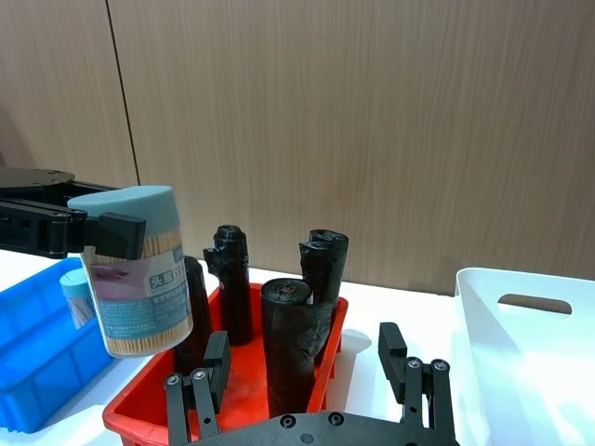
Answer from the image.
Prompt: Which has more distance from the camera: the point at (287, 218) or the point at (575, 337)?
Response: the point at (287, 218)

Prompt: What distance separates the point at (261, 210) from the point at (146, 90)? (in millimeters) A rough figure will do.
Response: 291 mm

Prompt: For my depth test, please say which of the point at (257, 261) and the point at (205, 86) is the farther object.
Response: the point at (257, 261)

